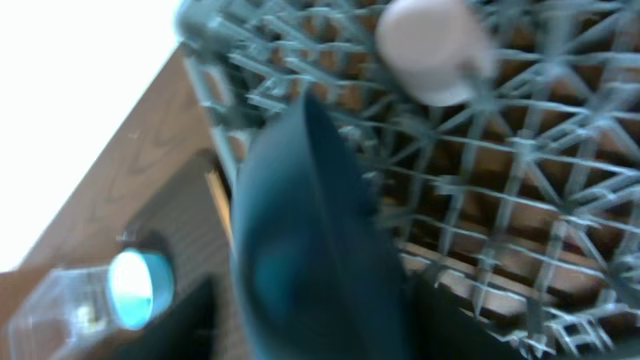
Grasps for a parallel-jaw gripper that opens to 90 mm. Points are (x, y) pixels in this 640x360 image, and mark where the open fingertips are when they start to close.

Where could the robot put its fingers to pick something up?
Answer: [[249, 78], [263, 50]]

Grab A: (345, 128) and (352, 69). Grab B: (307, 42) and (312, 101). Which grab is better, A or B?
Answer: B

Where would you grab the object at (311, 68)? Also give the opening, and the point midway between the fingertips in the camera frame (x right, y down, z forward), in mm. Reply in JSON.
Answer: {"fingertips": [[304, 86], [319, 51]], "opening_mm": 37, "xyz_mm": [-5, -108, 320]}

